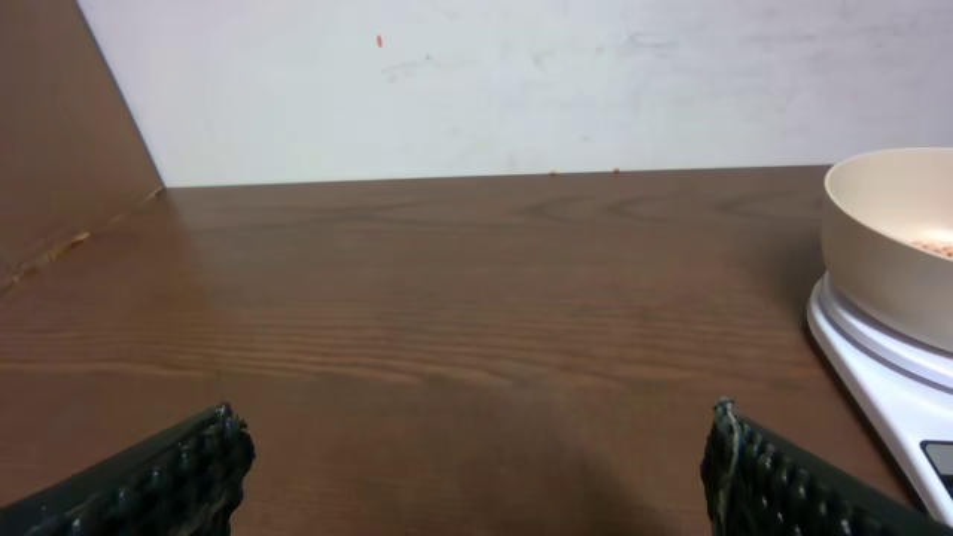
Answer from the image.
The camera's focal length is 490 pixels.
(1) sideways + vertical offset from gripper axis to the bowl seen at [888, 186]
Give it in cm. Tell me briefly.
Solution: You'd move 28.0cm right and 2.2cm down.
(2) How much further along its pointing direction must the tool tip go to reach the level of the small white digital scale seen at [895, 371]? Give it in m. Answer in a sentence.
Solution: The gripper's remaining advance to be level with the small white digital scale seen at [895, 371] is 0.142m.
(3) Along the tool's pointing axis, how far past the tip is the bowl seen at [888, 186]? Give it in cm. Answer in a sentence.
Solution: Projected onto the approach axis, the distance from the fingertips to the bowl seen at [888, 186] comes to 25.0cm.
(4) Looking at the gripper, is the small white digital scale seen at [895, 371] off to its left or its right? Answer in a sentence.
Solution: To grasp the small white digital scale seen at [895, 371], the jaws have to slide right.
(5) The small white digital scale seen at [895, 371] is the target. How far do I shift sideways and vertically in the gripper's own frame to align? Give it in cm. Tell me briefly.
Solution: The gripper should go 22.9cm right and 9.5cm down.
